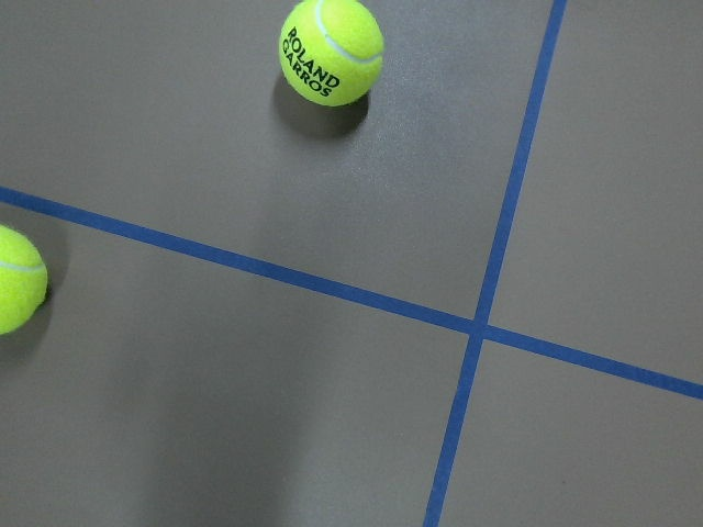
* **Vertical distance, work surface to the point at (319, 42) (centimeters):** 6.2
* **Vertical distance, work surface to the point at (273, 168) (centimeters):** 0.0
